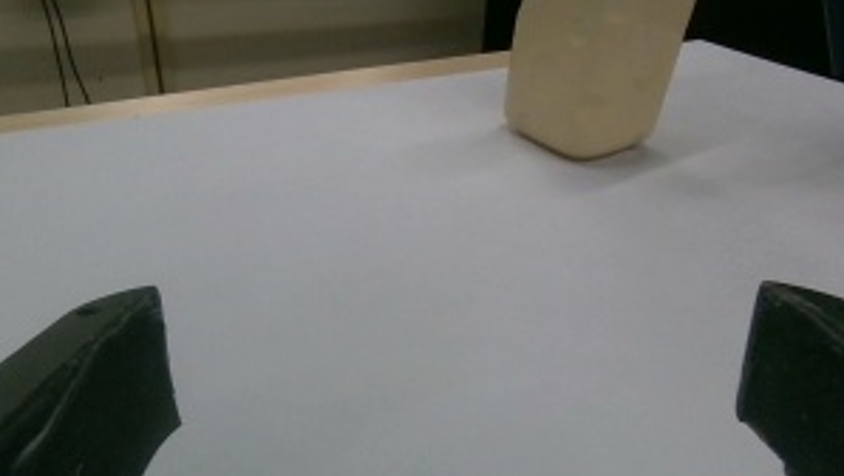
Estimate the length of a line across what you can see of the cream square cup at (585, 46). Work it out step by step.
Real size ~ 9.7 cm
Edge pixels: (515, 24), (669, 74)
Size in pixels = sqrt((669 - 515)**2 + (74 - 24)**2) = 162 px
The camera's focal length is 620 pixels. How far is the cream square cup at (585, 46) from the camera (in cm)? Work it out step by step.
Depth = focal length * real size / size in pixels = 620 * 9.7 / 162 = 37.1 cm
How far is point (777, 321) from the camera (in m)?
0.086
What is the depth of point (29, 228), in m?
0.285
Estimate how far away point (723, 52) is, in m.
0.640
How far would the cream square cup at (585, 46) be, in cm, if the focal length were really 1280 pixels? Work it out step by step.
Depth = focal length * real size / size in pixels = 1280 * 9.7 / 162 = 76.6 cm
